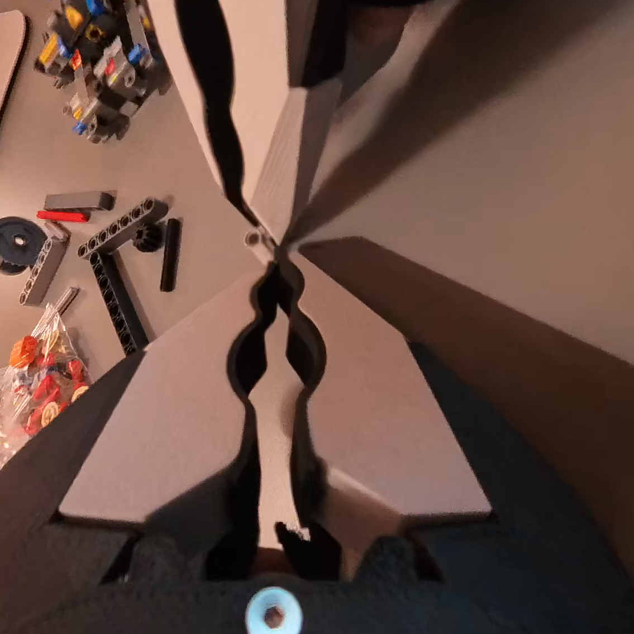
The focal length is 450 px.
Input: am i right that the spot at pixel (114, 348) is further from camera than the spot at pixel (291, 563)
Output: yes
Input: am i right that the spot at pixel (483, 372) is further from camera than the spot at pixel (186, 349)
Output: yes
Input: am i right that the spot at pixel (363, 19) is further from camera than the spot at pixel (408, 498)
Output: yes
Input: What's the camera depth reading for the spot at pixel (228, 517)? In cm, please.
Output: about 7.3 cm
